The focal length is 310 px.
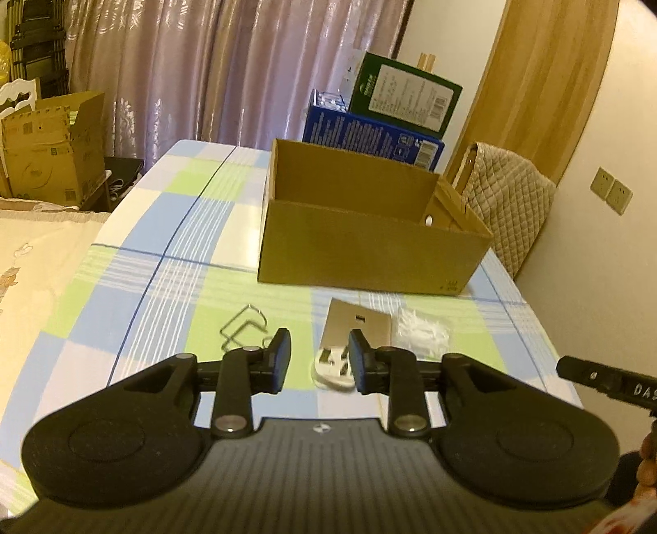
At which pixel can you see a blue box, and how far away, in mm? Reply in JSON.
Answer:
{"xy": [369, 138], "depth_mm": 554}

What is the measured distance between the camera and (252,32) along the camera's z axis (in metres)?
1.122

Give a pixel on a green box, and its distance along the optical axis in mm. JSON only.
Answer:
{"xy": [400, 99], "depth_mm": 504}

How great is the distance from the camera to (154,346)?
29.4 cm

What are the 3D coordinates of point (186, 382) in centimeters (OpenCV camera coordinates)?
(-3.9, 3.5, 7.8)

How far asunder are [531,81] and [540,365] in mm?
789

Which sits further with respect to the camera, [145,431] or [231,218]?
[231,218]

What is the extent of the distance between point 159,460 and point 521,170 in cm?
103.5

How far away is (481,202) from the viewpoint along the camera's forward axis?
82.1cm

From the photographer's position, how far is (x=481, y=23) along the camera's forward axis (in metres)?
0.610

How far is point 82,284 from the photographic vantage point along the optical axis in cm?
31.7

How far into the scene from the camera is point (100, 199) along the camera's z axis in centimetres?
109.2

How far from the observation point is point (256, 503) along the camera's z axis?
38 mm

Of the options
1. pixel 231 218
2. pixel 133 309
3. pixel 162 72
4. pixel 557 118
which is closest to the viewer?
pixel 133 309

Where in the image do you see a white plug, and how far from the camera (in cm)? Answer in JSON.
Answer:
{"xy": [332, 366], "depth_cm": 31.5}

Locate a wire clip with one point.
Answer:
(242, 329)

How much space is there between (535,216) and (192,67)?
5.425ft

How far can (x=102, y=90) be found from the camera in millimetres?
1170

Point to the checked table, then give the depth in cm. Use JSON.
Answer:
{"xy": [172, 263], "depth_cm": 39.7}

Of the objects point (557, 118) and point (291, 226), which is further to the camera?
point (557, 118)

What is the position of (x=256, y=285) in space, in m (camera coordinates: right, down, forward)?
(-0.088, 0.033, 0.409)

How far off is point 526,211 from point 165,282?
1.036 metres

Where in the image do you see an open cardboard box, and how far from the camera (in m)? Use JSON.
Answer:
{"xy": [369, 251], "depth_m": 0.396}
